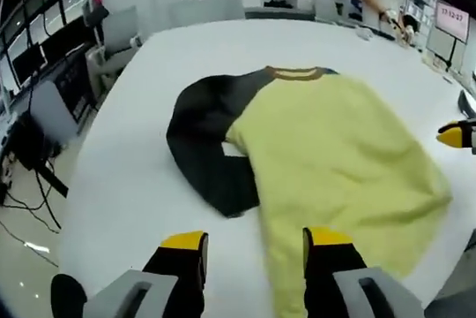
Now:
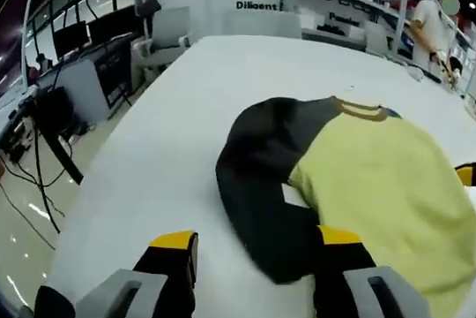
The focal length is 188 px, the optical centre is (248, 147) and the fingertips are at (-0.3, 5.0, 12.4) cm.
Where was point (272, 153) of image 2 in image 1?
[211, 121]
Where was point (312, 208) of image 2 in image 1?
[247, 156]
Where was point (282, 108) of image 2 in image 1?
[217, 84]
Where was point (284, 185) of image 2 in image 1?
[223, 143]
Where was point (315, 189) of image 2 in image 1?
[248, 143]
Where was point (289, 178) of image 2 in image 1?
[226, 137]
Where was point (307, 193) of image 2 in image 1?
[241, 146]
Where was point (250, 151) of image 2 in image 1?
[193, 123]
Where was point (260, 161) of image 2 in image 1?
[200, 128]
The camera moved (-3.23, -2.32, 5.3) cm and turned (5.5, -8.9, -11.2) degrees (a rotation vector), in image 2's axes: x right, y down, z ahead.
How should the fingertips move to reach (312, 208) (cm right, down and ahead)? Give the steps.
Match in image 1: (247, 156)
Lens distortion: too large to triangulate
Depth ≈ 16.7 cm
Right of the camera ≈ 6.1 cm
Down from the camera ≈ 5.8 cm
From the fingertips = (right, down, depth) - fingertips = (6.1, 5.8, 16.7) - (-0.3, 5.0, 12.4) = (6.4, 0.8, 4.3) cm
Between the fingers? no
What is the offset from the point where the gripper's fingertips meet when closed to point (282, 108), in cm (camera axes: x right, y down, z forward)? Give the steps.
Match in image 1: (217, 84)
Lens distortion: too large to triangulate
Depth ≈ 22.0 cm
Right of the camera = (x - centre x) · depth / focal length = (282 - 248) · 22.0 / 188 = 4.0 cm
Down from the camera = (y - centre y) · depth / focal length = (108 - 147) · 22.0 / 188 = -4.6 cm
From the fingertips = (right, down, depth) - fingertips = (4.0, -4.6, 22.0) - (-0.3, 5.0, 12.4) = (4.3, -9.6, 9.6) cm
Between the fingers? no
